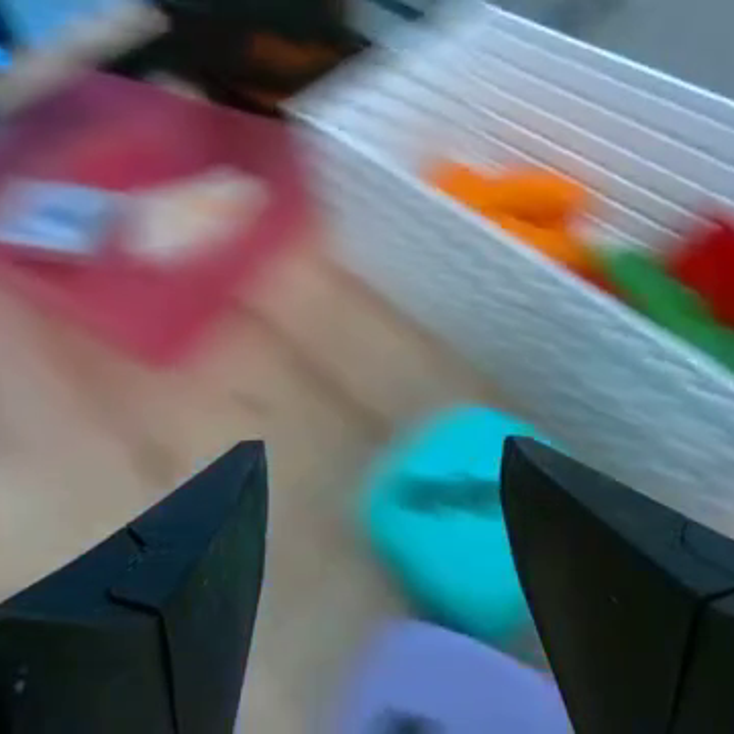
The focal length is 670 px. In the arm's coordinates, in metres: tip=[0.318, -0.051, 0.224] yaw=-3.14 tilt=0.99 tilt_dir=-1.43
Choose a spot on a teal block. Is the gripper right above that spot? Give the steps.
Teal block: pixel (431, 498)
Where the gripper would land: (458, 668)
Error right in the picture ≈ -0.005 m
Error up in the picture ≈ 0.063 m
Picture right, in the arm's axes = (cos(yaw), sin(yaw)) = (cos(-3.14), sin(-3.14)) = (-1.000, -0.002)
Picture up, in the arm's axes = (-sin(yaw), cos(yaw)) = (0.002, -1.000)
Move = error right * picture right + error up * picture up = -0.005 * (-1.000, -0.002) + 0.063 * (0.002, -1.000) = (0.005, -0.063) m
Goal = tip + move = (0.318, -0.051) + (0.005, -0.063) = (0.323, -0.114) m
Length of the move = sqrt(0.005^2 + (-0.063)^2) = 0.063 m
Lined up (within 0.02 m)? 0.063 >= 0.02, so no
